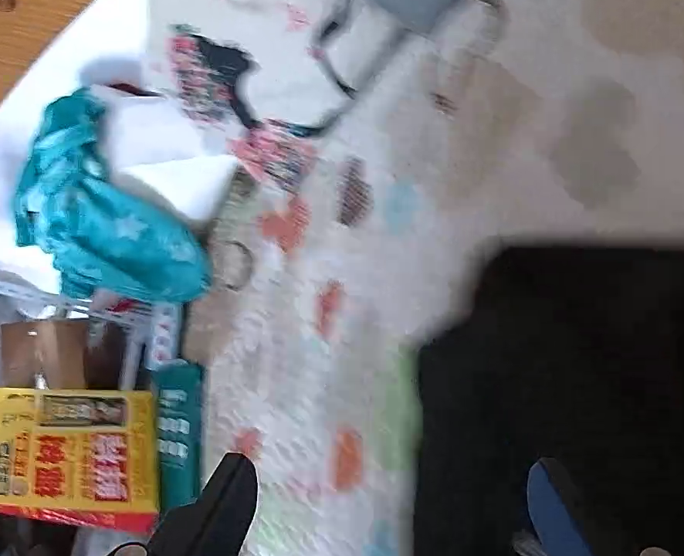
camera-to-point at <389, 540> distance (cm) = 30
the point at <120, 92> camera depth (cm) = 83
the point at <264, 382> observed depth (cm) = 63
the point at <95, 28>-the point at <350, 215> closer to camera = point at <350, 215>
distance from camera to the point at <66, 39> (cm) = 73
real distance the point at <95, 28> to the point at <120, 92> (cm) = 15
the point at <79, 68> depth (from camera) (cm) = 82
